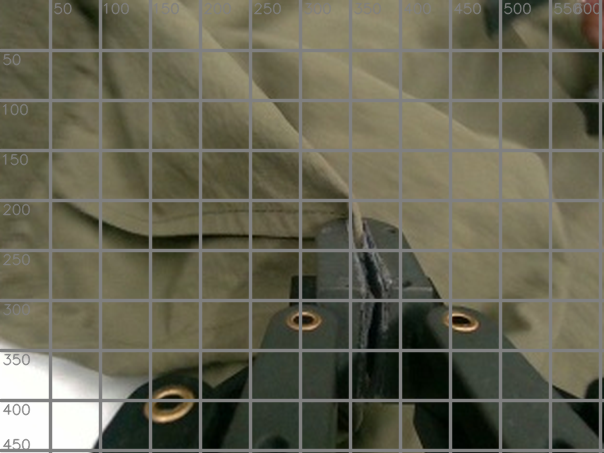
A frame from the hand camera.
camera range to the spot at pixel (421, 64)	227 mm
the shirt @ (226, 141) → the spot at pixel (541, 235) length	95 mm
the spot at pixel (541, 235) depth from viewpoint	119 mm
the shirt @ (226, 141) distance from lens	121 mm
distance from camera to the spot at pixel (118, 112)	150 mm
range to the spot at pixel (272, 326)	70 mm
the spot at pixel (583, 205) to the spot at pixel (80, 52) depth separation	30 mm
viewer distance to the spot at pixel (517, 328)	111 mm
